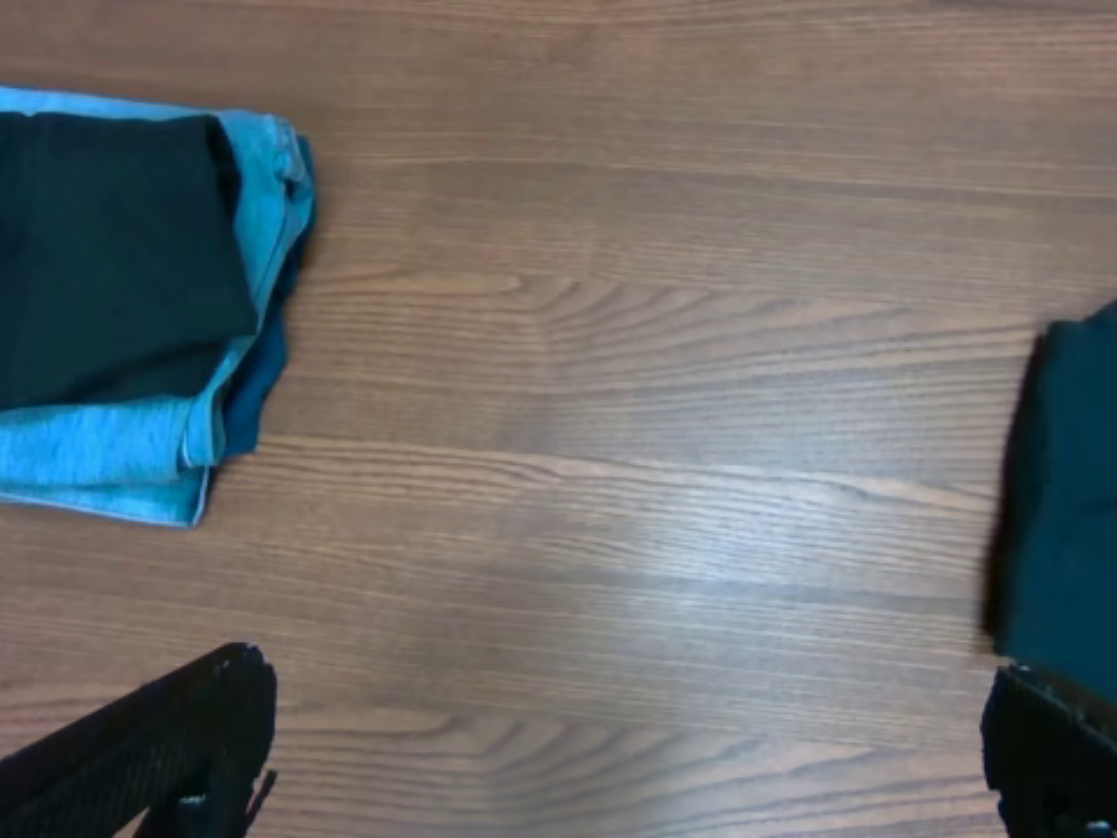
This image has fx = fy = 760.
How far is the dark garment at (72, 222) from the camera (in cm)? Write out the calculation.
Real size ≈ 15.2 cm
Edge pixels: (72, 117), (72, 403)
Size in pixels = 403 − 117 = 286 px
Depth = focal length × real size / size in pixels = 760 × 15.2 / 286 = 40.4 cm
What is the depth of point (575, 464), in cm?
48.9
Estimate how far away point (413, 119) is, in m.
0.547
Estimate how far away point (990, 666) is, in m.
0.463
